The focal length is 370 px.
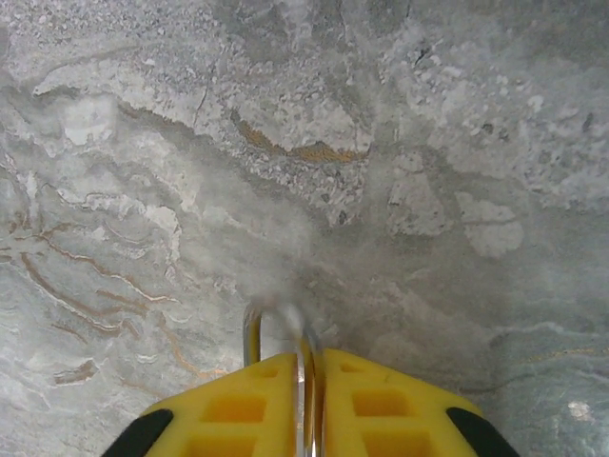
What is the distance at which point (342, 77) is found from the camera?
0.300 ft

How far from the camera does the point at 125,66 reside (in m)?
0.11

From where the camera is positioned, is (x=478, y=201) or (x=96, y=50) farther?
(x=96, y=50)

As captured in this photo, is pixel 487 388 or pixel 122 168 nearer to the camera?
pixel 487 388

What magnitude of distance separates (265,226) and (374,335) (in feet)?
0.13

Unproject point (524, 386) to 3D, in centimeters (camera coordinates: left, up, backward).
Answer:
(-5.0, -3.6, -8.4)

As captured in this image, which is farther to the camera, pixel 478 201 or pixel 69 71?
pixel 69 71

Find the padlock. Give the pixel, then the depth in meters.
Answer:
[252, 329], 0.108 meters

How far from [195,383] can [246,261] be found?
0.04 metres

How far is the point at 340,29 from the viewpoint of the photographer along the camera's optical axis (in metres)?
0.09

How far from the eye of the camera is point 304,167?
0.319 feet

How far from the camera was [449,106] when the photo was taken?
0.275 ft

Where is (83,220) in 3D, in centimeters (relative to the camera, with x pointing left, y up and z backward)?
(7.7, 0.3, -12.7)

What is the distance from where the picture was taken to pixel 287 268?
0.335 feet

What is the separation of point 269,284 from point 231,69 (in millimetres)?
60

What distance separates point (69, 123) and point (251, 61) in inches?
2.79

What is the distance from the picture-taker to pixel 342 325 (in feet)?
0.32

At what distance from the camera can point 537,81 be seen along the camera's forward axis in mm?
77
